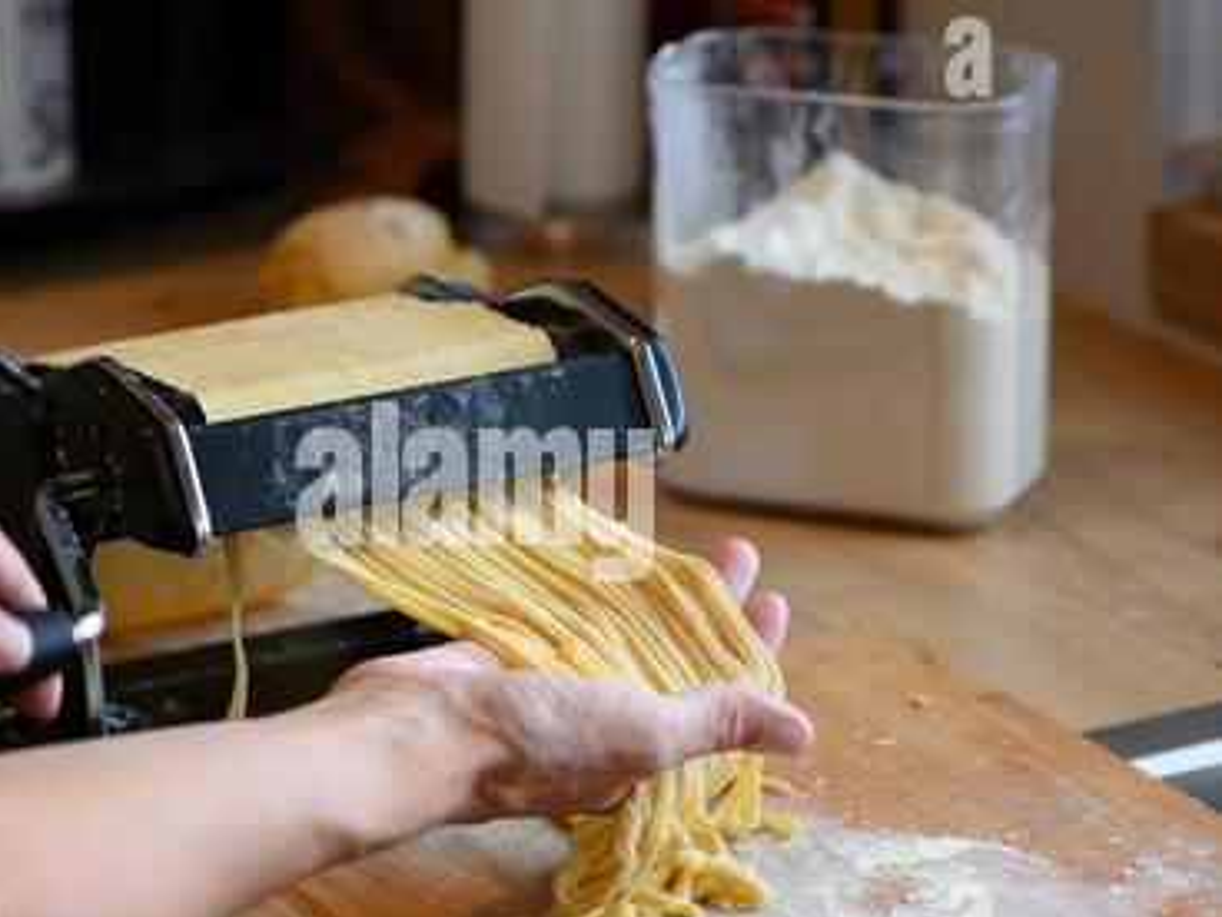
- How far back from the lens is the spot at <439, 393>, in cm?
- 129.3 centimeters
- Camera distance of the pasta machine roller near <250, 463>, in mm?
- 1263 millimeters
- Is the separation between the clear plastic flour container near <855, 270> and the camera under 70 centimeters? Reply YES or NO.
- NO
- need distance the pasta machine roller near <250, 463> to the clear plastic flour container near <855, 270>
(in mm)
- 303 millimeters
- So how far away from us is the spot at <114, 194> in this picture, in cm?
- 175.5 centimeters
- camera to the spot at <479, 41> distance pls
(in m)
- 1.789 meters
